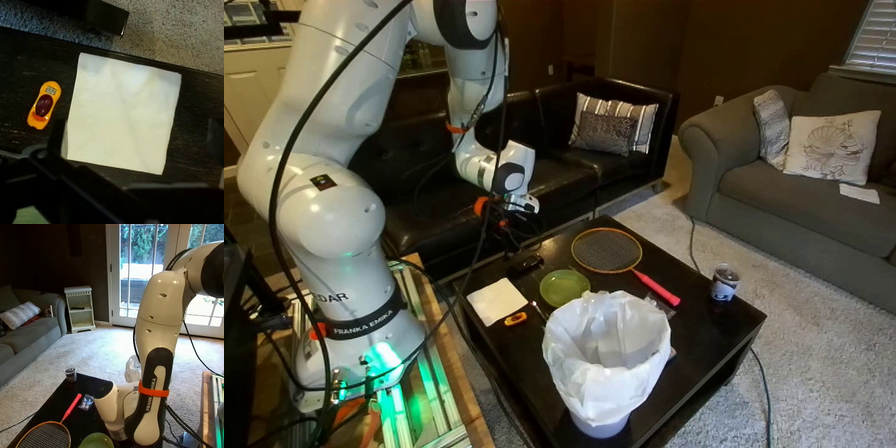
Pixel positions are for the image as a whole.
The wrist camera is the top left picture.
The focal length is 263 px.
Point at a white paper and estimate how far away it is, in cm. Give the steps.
Position in the image: (123, 113)
Endpoints: (108, 166), (129, 62)
Size in the image = √((129 - 108)² + (166 - 62)²) = 106 px
Physical size ≈ 16.7 cm
Depth = focal length × physical size / size in the image = 263 × 16.7 / 106 = 41.4 cm
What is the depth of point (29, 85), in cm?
39.8
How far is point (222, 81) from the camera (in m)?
0.431
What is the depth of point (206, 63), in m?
0.842
